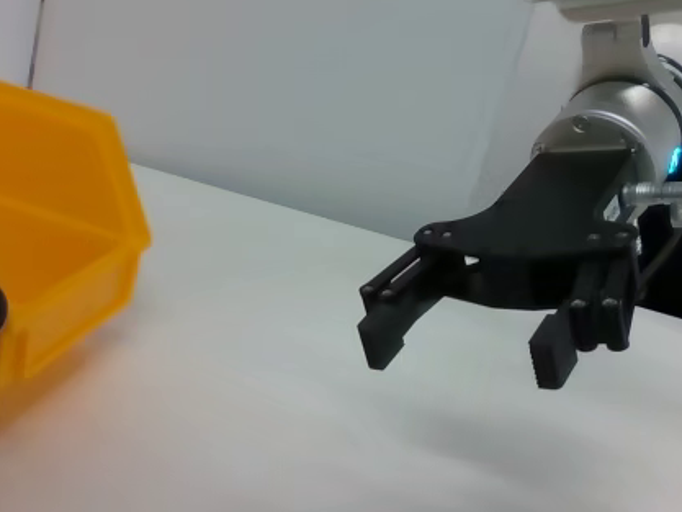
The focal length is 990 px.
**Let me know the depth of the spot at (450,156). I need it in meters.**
0.856 meters

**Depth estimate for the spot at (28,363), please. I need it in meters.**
0.430 meters

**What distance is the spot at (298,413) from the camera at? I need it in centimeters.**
51.8 centimeters

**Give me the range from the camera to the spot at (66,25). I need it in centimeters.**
84.2 centimeters

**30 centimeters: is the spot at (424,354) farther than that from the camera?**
Yes

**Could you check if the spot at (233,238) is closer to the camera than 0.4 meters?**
No

